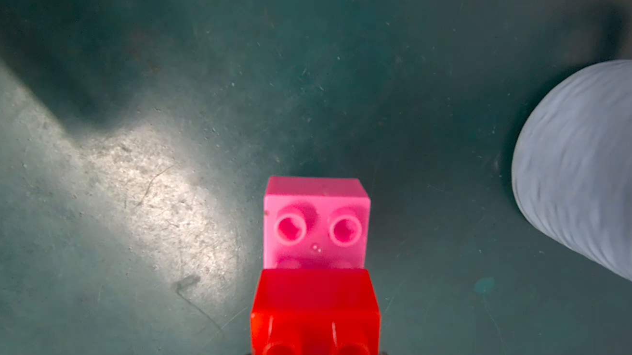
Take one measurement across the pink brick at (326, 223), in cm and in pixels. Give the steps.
True size ≈ 3.0 cm
Edge pixels: (264, 222), (368, 224)
Size in pixels = sqrt((368 - 264)^2 + (224 - 222)^2) = 104 px
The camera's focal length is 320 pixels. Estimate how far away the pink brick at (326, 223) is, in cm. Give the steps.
Distance = focal length * true size / size in pixels = 320 * 3.0 / 104 = 9.2 cm
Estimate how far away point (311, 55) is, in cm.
17.9
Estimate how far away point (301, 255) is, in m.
0.09
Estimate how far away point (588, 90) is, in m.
0.16
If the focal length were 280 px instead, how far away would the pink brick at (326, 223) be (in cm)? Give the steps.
Distance = focal length * true size / size in pixels = 280 * 3.0 / 104 = 8.1 cm
